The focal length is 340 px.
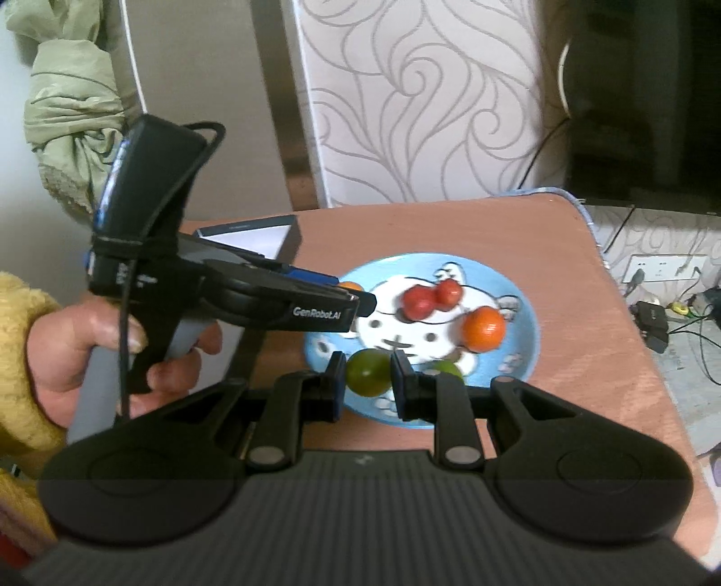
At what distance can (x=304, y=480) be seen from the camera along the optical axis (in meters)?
0.049

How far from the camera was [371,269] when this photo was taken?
1.164 feet

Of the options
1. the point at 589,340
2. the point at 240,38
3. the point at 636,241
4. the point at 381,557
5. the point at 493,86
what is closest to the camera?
the point at 381,557

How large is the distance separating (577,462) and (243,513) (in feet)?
0.193

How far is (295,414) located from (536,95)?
0.633 metres

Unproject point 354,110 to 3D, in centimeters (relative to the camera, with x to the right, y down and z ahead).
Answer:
(-2.0, -30.1, 54.8)

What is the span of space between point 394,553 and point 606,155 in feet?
2.105

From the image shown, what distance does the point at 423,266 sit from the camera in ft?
1.177

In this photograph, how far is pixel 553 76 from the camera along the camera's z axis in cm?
45.1

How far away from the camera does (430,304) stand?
30.7 cm

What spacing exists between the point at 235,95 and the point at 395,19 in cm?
30.5

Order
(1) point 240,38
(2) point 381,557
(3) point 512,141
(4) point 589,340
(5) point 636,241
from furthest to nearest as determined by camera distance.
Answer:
(5) point 636,241 > (3) point 512,141 > (1) point 240,38 > (4) point 589,340 > (2) point 381,557

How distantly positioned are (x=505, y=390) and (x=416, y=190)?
59.3 cm

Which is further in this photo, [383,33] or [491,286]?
[383,33]

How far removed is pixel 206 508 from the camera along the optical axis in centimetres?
3.9

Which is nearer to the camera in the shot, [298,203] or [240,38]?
[240,38]

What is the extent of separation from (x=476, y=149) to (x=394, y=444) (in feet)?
1.734

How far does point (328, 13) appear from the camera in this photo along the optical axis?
17.16 inches

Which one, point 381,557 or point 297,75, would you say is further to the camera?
point 297,75

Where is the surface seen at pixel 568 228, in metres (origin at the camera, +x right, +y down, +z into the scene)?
(0.308, -0.075, 0.441)

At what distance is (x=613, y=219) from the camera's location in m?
0.595

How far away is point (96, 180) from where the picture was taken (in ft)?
1.605

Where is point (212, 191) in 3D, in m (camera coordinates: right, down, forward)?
(-0.312, -0.176, 0.616)
